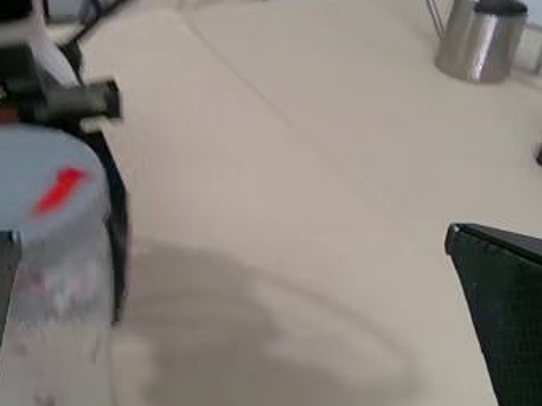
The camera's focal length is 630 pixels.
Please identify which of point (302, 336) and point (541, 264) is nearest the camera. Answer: point (541, 264)
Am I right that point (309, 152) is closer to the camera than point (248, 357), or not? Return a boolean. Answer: false
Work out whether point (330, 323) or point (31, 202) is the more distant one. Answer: point (330, 323)
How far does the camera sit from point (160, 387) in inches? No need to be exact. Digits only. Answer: 13
